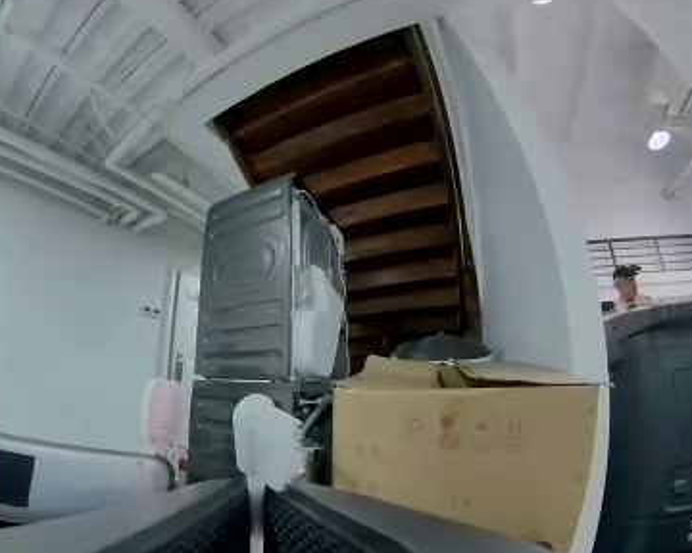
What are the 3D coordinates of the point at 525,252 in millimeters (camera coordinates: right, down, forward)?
(662, -103, 1068)

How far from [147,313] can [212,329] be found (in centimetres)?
179.3

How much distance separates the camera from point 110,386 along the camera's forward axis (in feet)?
5.891

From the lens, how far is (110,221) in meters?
2.108

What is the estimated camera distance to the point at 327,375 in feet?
3.636

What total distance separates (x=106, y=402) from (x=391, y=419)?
2.493 meters

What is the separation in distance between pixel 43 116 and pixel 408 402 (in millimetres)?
2762

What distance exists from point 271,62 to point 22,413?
9.330ft

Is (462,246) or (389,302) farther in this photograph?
(389,302)

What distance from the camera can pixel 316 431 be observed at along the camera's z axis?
0.947m

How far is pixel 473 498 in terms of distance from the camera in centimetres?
45.5

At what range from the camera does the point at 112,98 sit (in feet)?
4.613

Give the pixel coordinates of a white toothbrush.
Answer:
(266, 452)

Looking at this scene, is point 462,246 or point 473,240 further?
point 473,240

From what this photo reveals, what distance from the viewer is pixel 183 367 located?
253.7 centimetres

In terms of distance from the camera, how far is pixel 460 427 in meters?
0.499

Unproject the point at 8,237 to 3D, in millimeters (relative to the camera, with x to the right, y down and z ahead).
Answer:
(-2451, -455, 1276)

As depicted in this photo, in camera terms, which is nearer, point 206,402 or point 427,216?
point 206,402
